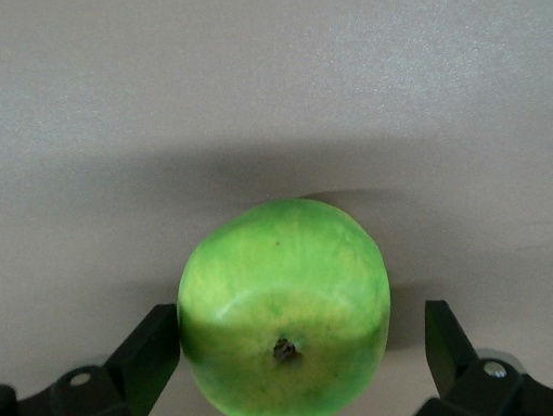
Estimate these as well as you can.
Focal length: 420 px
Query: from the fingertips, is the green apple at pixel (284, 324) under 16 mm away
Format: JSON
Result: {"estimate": false}
